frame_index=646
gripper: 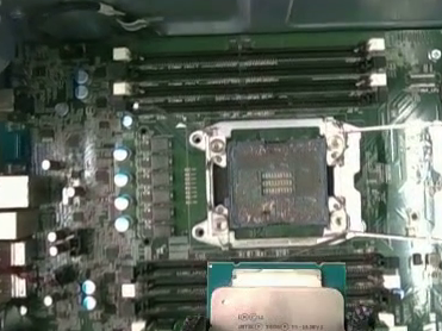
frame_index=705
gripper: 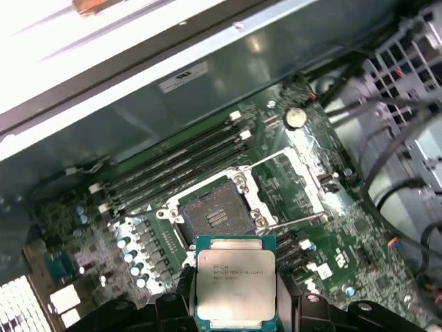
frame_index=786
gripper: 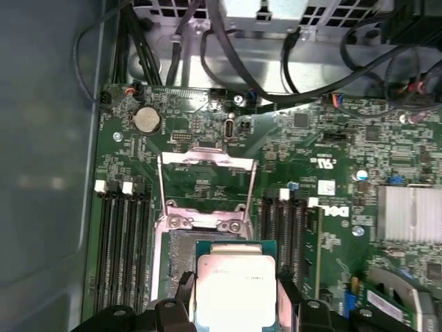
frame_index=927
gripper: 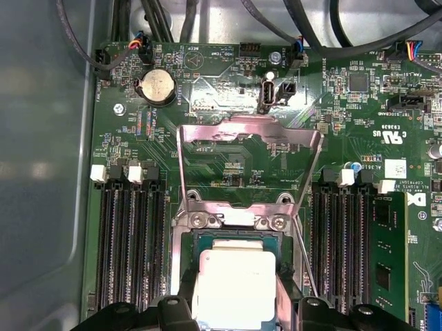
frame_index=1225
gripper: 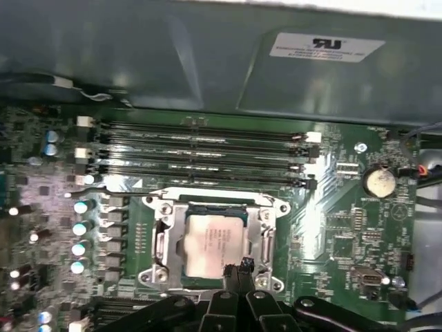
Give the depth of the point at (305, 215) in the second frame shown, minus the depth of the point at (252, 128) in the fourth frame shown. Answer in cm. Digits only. 15.5
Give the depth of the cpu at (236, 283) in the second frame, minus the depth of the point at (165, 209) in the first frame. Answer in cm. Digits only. -13.3
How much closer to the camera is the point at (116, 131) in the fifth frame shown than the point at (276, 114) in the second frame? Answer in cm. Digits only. 8.5
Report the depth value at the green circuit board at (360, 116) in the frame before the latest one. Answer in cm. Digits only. 16.8
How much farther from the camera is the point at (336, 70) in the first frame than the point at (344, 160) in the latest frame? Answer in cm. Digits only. 8.3
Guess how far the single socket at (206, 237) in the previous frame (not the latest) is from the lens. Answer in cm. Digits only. 15.7
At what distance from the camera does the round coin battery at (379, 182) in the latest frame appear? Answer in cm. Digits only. 19.0
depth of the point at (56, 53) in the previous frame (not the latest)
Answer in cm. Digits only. 13.4
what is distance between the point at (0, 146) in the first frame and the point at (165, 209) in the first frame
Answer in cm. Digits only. 10.2
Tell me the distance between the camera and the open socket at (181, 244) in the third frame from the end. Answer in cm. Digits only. 21.0
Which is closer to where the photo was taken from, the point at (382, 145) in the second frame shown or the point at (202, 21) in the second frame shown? point at (202, 21) in the second frame shown
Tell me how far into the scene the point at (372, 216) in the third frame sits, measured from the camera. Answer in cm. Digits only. 21.7
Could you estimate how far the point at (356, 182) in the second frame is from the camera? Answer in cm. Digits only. 25.9
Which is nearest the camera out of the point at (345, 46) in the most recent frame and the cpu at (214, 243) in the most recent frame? point at (345, 46) in the most recent frame
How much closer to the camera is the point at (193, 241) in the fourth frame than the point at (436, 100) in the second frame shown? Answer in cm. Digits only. 6.1
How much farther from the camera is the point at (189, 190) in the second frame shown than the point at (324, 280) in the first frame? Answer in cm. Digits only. 11.5
